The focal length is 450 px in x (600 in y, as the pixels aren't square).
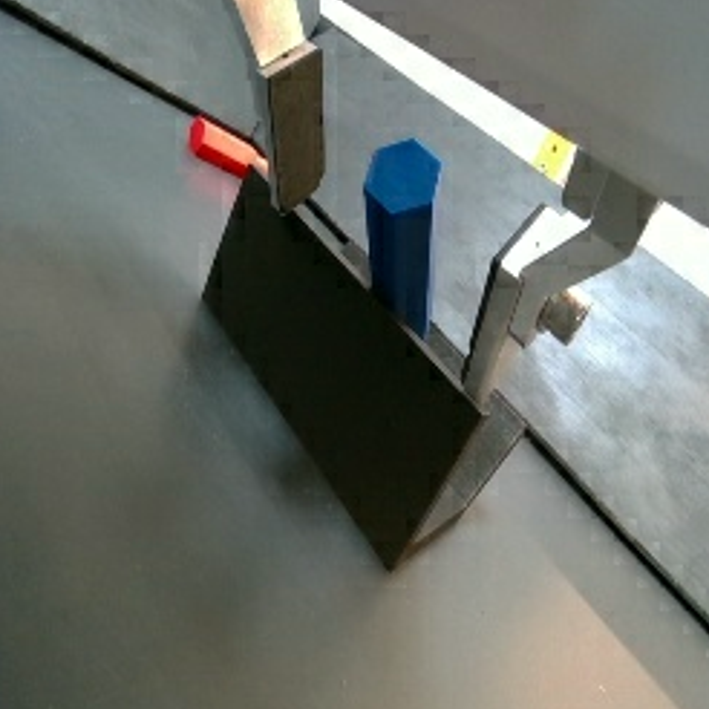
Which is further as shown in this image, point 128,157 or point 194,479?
point 128,157

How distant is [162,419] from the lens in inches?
5.09

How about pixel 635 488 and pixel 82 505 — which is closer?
pixel 82 505

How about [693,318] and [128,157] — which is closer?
[128,157]

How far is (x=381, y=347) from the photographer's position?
146mm

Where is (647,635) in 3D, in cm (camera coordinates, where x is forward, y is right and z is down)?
(22.3, 14.6, 10.5)

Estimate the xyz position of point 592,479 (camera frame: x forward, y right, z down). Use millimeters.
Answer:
(321, 170, 67)

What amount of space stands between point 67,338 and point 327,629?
9.6 centimetres

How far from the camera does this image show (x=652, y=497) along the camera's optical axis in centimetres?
31.3

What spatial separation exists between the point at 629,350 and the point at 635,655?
22.1 centimetres

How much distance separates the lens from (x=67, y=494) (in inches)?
3.78

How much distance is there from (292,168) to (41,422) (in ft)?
0.302

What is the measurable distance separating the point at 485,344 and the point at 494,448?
0.088m

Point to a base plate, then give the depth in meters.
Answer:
(361,378), 0.150 meters

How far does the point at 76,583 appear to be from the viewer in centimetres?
8.5

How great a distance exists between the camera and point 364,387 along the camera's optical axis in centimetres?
14.9

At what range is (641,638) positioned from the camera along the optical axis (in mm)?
215

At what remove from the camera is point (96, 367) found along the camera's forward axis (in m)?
0.128
